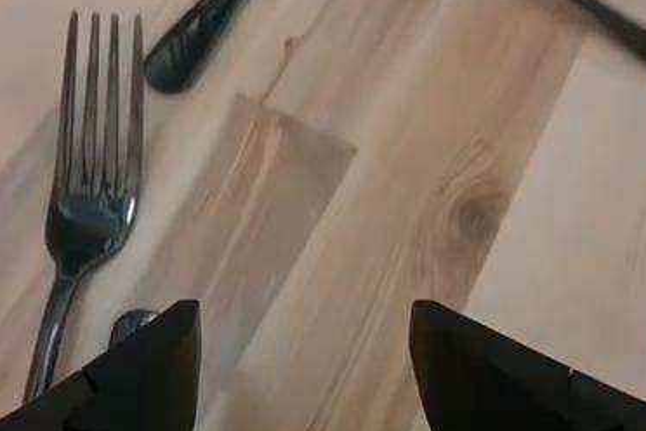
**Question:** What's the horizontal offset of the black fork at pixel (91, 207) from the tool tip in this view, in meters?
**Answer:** Maybe 0.056 meters to the left.

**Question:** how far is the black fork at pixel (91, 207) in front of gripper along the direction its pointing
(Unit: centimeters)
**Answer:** 5.4 centimeters forward.

